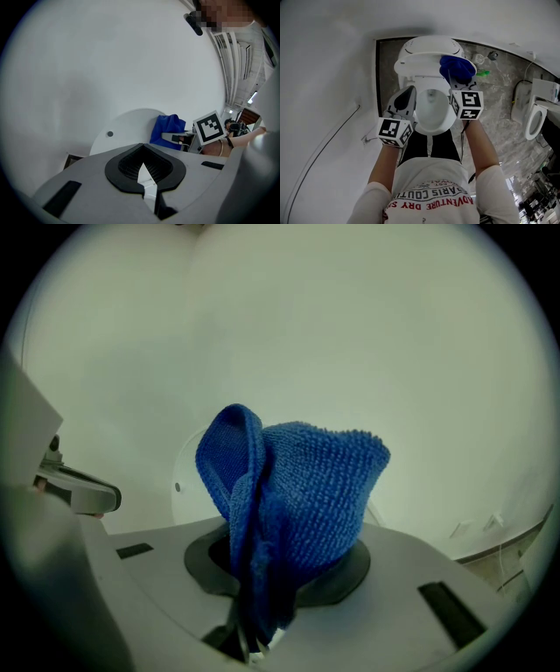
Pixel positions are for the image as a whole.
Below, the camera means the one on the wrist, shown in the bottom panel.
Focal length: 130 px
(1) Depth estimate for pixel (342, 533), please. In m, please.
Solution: 0.043 meters
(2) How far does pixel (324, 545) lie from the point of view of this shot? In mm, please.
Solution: 43 millimeters
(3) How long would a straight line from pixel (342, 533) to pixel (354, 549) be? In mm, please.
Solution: 10 millimeters
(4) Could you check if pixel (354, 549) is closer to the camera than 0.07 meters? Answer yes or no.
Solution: Yes
